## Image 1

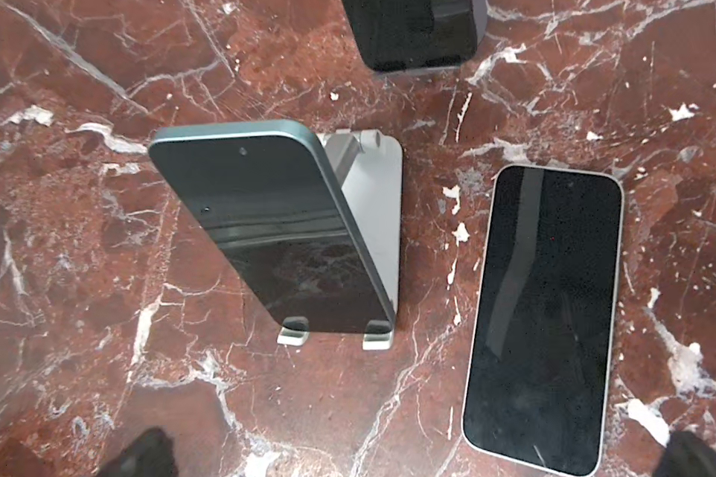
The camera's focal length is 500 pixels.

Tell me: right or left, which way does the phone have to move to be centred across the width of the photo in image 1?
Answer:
left
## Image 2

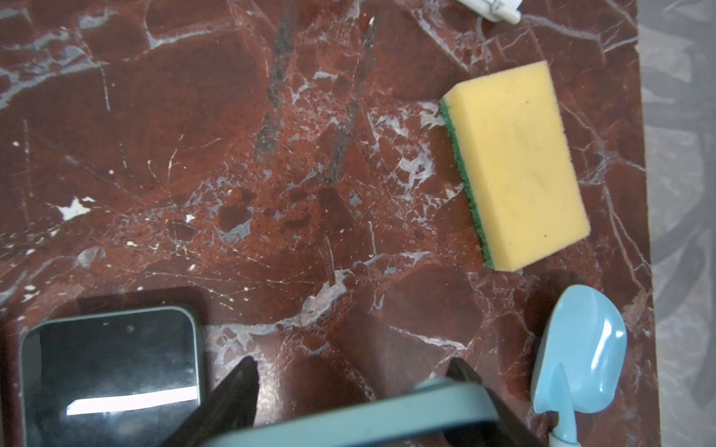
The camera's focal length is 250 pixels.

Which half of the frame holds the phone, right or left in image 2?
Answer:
left
